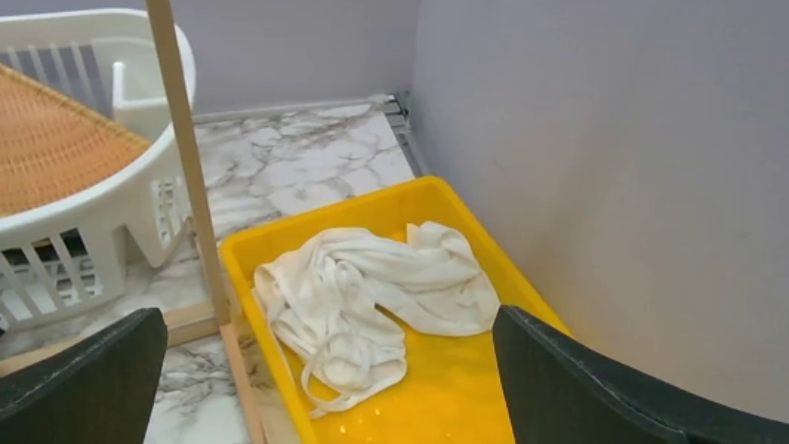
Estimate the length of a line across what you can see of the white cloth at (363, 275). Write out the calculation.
Actual size ≈ 13.7 cm
Endpoints: (338, 228), (405, 352)
Size in pixels = √((405 − 338)² + (352 − 228)²) = 141 px
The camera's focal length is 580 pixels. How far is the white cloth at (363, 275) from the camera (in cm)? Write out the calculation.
Depth = focal length × actual size / size in pixels = 580 × 13.7 / 141 = 56.4 cm
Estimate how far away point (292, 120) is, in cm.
78.2
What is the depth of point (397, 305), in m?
0.560
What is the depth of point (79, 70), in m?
0.665
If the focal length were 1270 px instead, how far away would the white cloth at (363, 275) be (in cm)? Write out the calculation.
Depth = focal length × actual size / size in pixels = 1270 × 13.7 / 141 = 123.4 cm
